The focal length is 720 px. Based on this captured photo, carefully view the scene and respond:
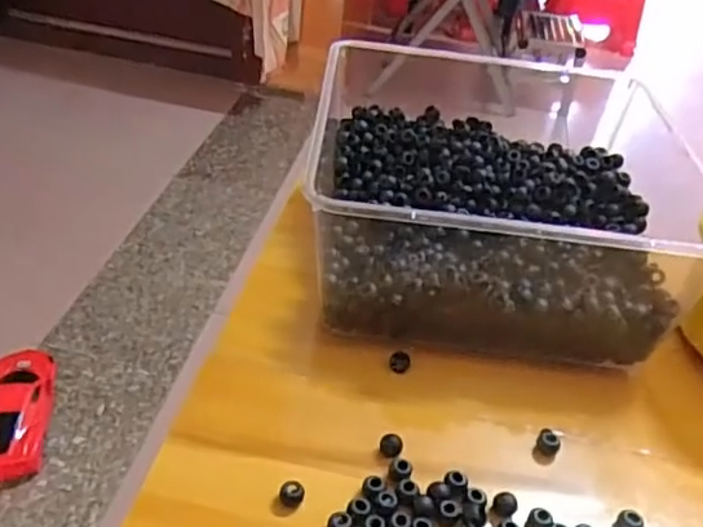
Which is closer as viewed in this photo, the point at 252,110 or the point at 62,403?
the point at 62,403

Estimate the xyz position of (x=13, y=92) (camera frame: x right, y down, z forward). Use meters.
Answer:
(-0.928, -0.470, 1.944)

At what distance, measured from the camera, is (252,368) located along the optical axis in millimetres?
545

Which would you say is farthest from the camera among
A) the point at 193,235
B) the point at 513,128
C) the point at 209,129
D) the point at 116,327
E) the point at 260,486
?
the point at 513,128

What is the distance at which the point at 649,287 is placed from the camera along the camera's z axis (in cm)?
55.7

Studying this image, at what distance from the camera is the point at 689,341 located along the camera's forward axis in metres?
0.60

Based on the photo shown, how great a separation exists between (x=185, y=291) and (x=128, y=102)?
0.80 meters

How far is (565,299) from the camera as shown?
53.3cm

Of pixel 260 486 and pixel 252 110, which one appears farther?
pixel 252 110

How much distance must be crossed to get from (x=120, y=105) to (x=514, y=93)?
3.870ft

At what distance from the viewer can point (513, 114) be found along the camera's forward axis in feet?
7.18

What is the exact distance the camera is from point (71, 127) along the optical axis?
1835 mm

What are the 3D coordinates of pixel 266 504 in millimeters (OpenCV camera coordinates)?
(-53, 149, 444)

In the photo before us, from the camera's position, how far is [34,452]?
1.01m

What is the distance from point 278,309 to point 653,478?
307 mm

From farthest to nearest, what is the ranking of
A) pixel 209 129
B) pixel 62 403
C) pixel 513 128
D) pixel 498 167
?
1. pixel 513 128
2. pixel 209 129
3. pixel 62 403
4. pixel 498 167

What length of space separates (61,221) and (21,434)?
686mm

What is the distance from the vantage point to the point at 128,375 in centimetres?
119.1

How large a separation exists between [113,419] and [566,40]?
1.76 meters

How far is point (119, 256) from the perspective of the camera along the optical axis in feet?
4.76

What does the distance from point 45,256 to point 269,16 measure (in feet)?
2.97

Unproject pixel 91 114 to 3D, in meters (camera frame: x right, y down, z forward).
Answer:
(-0.693, -0.397, 1.892)
